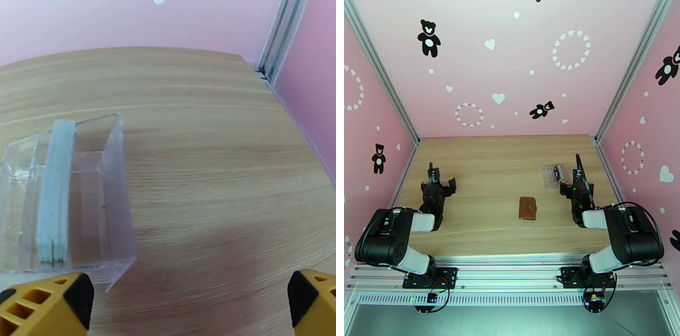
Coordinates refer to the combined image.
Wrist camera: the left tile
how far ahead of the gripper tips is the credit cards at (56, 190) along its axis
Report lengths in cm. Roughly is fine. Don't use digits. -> three centimetres
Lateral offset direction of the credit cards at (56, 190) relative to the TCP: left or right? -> left
